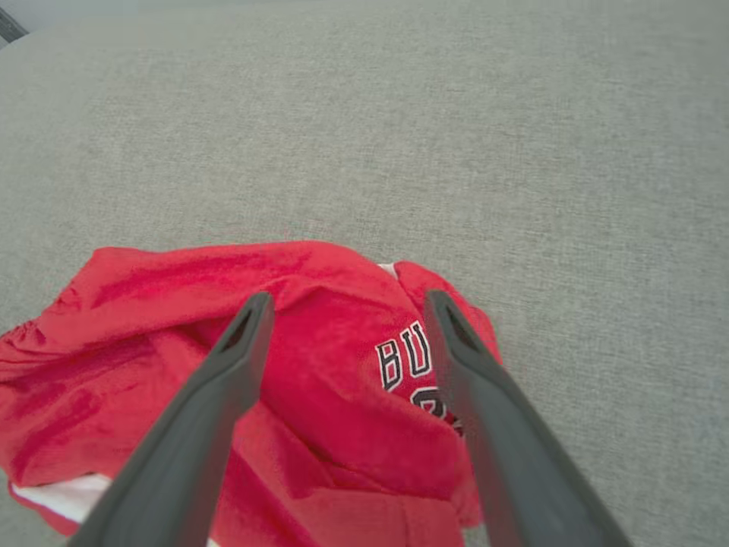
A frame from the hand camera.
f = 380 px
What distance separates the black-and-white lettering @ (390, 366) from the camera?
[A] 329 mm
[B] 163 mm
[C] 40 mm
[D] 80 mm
B
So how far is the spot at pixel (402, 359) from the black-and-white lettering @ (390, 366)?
6 mm
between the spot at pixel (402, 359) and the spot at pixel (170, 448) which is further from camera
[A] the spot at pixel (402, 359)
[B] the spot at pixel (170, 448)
A
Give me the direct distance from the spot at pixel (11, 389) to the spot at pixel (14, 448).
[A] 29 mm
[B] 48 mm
A
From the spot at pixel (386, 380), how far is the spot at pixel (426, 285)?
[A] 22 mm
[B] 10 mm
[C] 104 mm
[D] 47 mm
D
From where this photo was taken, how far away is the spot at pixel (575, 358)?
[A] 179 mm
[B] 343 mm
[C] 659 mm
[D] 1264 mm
A
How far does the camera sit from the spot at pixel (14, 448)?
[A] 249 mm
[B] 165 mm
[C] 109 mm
B
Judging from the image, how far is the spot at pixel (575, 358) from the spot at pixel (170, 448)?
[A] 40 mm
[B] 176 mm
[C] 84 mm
B
